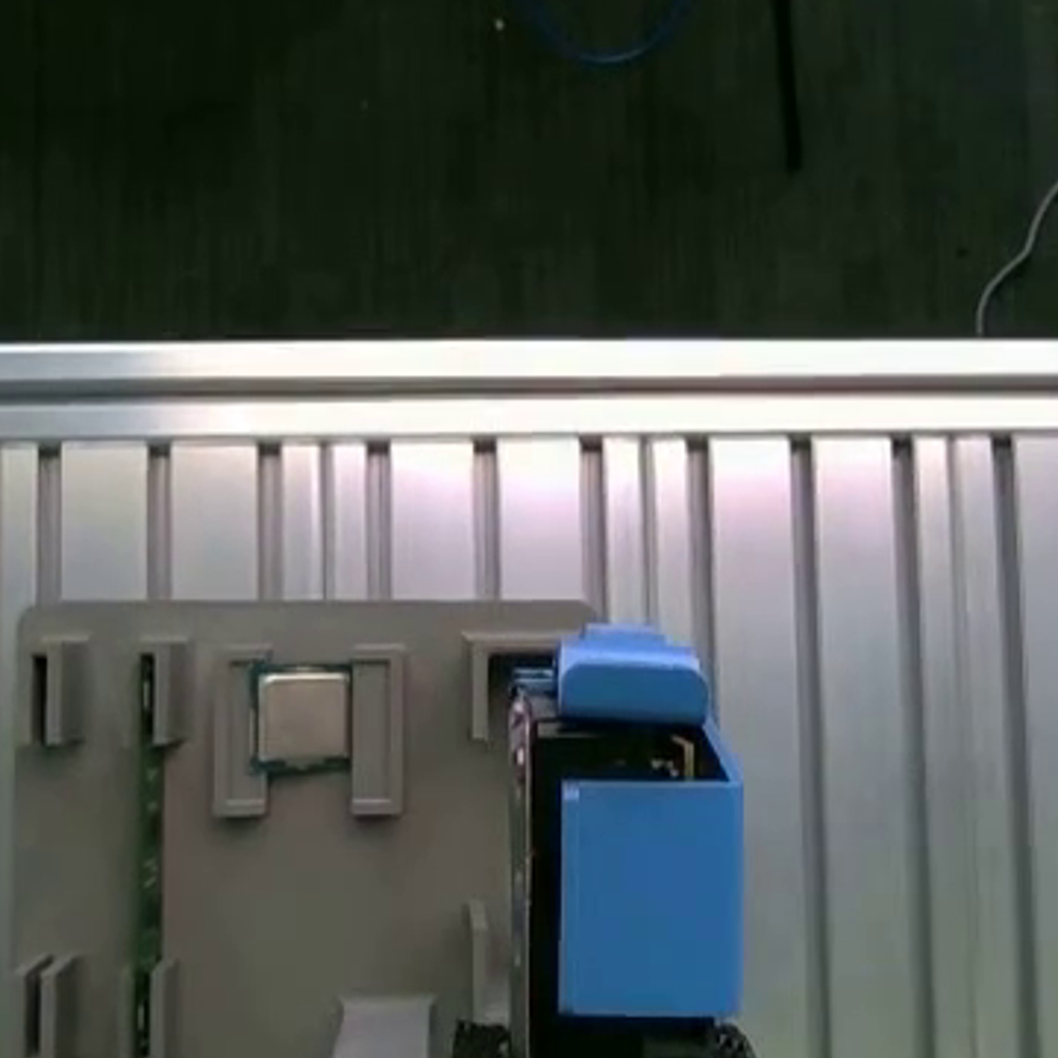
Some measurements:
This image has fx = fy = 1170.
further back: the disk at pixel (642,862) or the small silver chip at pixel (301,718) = small silver chip
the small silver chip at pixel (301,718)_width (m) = 0.032
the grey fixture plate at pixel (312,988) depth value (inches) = 16.0
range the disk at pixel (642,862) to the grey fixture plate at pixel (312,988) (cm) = 31.7
